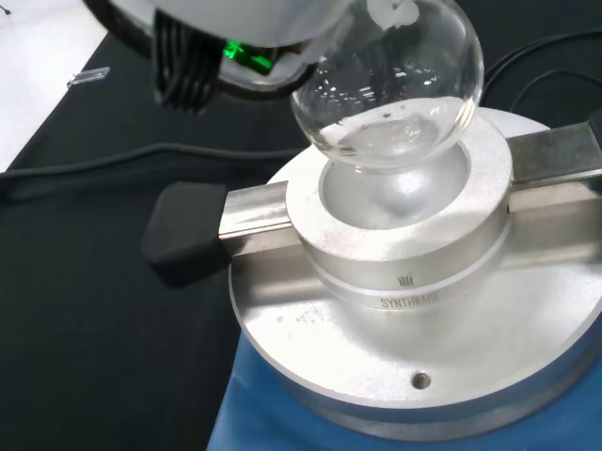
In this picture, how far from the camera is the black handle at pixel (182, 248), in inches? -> 8.3 inches
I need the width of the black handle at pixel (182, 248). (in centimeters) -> 2.9 centimeters
